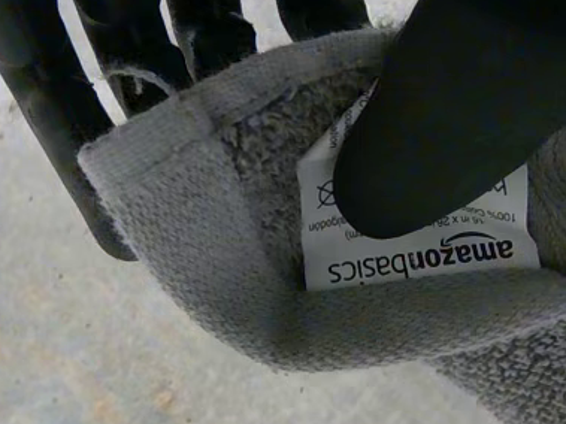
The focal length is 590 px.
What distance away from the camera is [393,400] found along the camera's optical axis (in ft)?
2.060

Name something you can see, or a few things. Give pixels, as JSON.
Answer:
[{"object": "white label", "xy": [427, 251]}]

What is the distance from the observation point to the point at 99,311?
623 mm

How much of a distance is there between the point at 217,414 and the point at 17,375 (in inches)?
8.33

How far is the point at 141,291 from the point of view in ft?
2.076

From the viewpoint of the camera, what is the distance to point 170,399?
607mm

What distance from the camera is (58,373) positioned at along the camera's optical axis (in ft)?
1.977

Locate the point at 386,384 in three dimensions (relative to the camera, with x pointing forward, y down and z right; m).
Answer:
(0.632, 0.190, 0.113)

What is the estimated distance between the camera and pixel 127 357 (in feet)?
2.013

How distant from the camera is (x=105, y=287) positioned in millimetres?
631

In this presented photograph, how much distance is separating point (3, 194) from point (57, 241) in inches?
3.15

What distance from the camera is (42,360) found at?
1.983 ft

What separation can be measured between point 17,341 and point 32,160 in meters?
0.200

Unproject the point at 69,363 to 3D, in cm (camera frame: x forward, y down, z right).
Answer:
(60.6, 15.9, -22.4)
